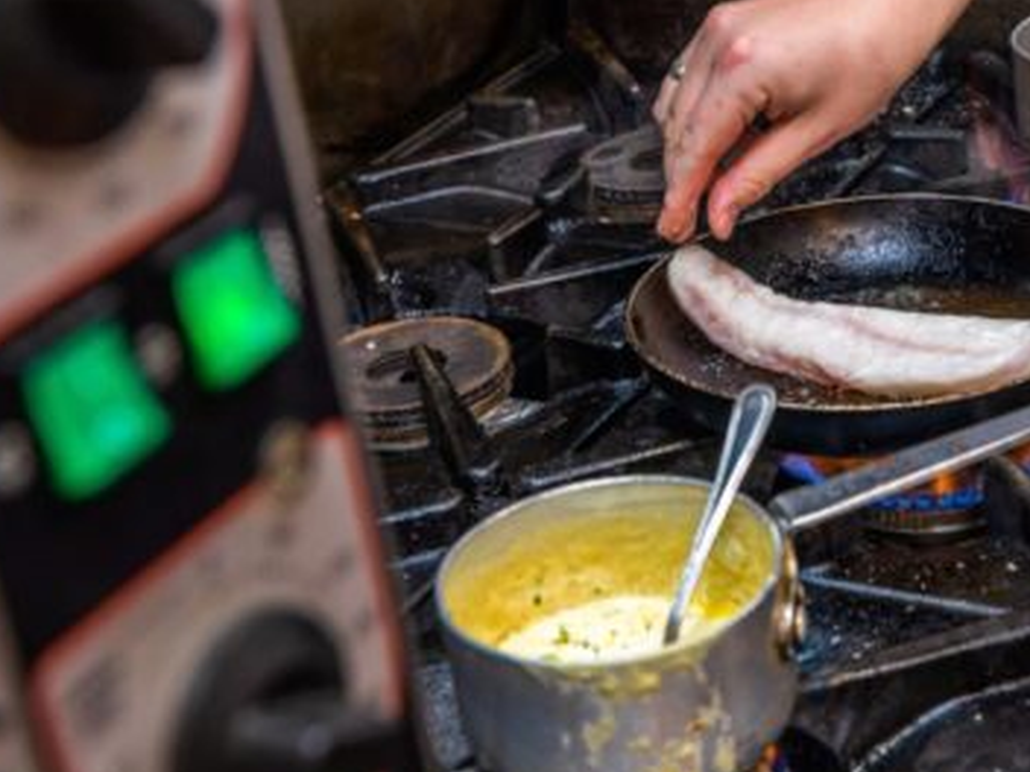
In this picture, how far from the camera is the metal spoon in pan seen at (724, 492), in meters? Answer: 1.2m.
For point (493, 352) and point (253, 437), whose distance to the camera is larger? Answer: Point (493, 352).
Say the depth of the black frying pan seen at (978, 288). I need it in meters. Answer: 1.6m.
